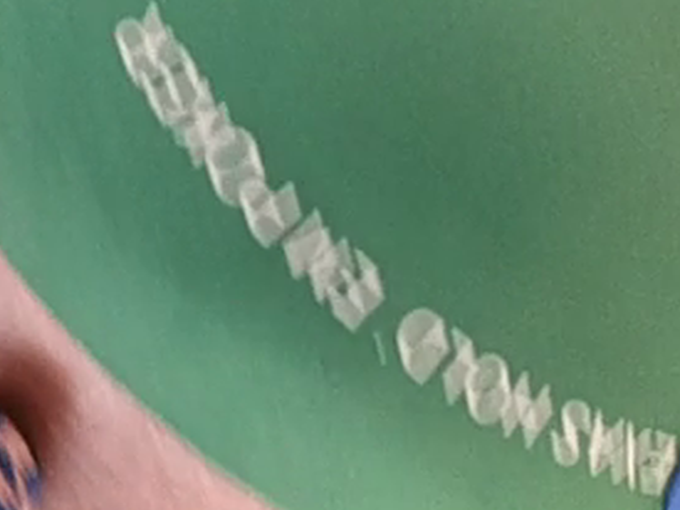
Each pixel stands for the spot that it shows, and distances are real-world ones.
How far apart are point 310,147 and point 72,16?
0.172ft

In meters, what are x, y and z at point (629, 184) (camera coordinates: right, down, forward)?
(0.061, -0.014, 0.171)

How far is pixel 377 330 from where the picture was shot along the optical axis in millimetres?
171

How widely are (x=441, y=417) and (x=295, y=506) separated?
37 millimetres

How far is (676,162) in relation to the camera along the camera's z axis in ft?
0.56

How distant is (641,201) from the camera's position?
172 millimetres

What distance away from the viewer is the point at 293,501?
0.584 ft

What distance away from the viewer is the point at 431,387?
0.575 feet

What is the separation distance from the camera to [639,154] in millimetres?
169

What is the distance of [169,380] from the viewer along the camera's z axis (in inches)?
6.63

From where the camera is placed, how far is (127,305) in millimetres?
164

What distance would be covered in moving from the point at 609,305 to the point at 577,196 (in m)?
0.03

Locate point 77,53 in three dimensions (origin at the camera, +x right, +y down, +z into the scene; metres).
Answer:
(-0.050, -0.039, 0.152)

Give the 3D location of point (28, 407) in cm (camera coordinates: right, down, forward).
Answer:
(-6.6, 3.3, 16.9)

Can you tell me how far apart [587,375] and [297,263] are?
6.9 centimetres

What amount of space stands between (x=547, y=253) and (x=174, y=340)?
79 millimetres

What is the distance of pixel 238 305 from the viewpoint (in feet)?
0.55

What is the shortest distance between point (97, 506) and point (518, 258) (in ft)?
0.35
